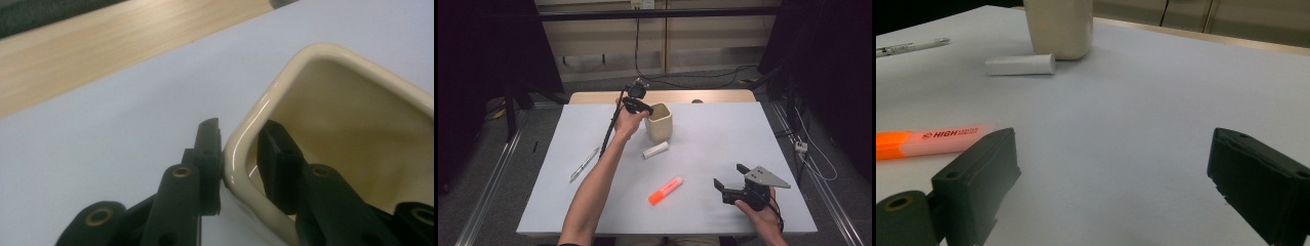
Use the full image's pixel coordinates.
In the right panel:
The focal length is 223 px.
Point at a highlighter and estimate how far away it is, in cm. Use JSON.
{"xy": [932, 140], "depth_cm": 18.8}
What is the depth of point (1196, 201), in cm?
15.8
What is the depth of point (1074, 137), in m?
0.209
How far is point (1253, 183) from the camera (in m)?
0.073
